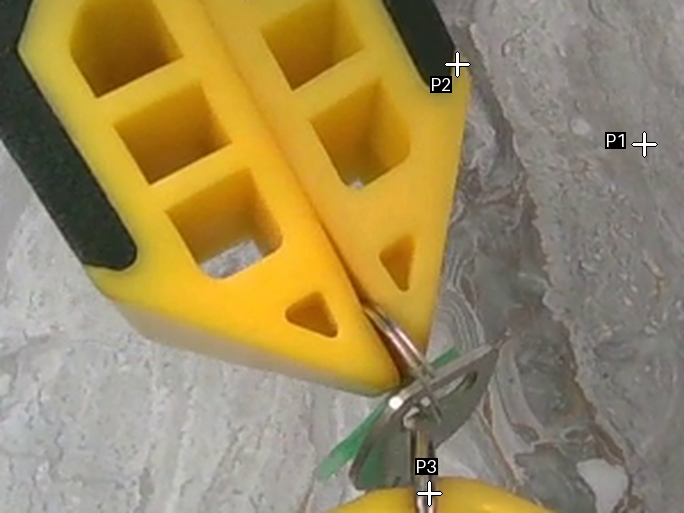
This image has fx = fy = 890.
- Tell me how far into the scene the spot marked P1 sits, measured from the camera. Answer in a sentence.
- Seen from the camera, the spot marked P1 lies at a depth of 426 millimeters.
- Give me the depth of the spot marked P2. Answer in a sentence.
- Seen from the camera, the spot marked P2 lies at a depth of 107 millimeters.
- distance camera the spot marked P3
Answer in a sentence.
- In this image, the depth of the spot marked P3 is roughly 89 millimeters.
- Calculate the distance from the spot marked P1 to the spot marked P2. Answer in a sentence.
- The direct distance between the spot marked P1 and the spot marked P2 works out to 348 millimeters.
